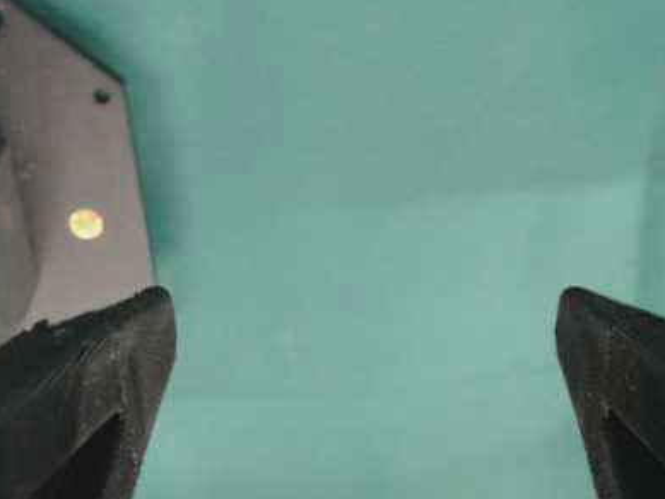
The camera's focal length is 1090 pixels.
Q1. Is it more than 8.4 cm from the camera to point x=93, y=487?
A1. yep

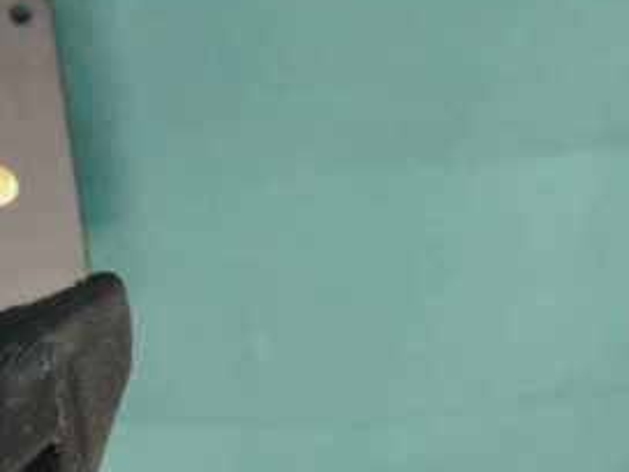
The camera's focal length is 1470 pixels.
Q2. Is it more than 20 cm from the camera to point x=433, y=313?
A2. yep

